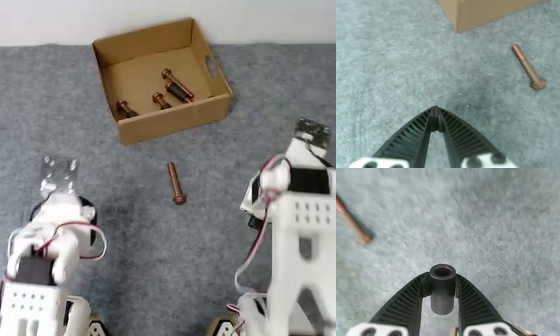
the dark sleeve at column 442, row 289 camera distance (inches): 4.5
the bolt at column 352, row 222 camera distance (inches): 7.8
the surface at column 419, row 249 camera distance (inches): 8.5
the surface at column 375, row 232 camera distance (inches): 8.3
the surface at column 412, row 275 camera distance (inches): 8.9
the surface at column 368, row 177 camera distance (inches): 7.5
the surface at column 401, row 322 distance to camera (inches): 3.1
